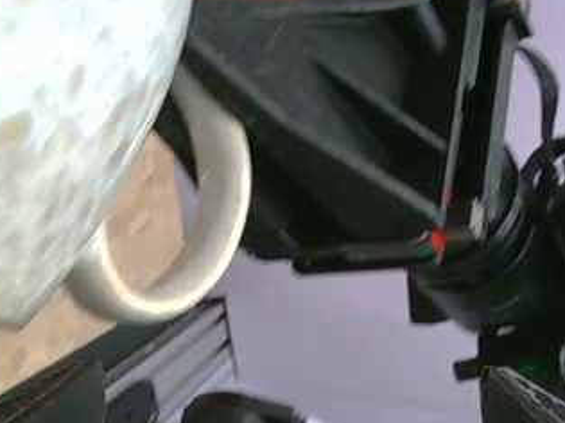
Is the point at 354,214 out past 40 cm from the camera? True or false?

False.

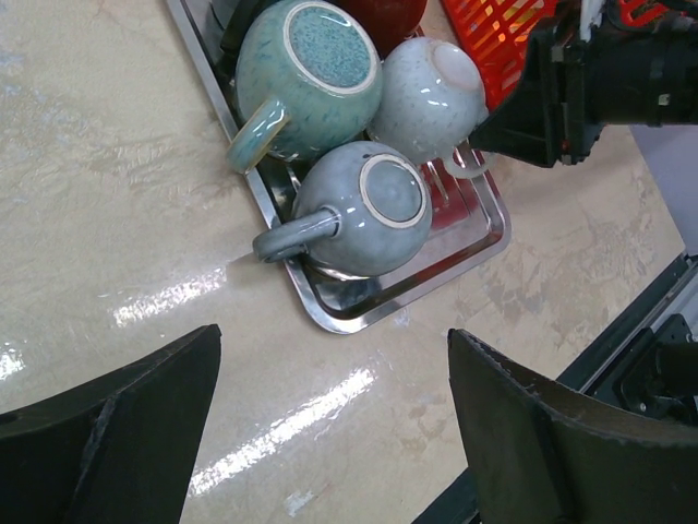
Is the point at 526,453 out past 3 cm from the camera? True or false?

True.

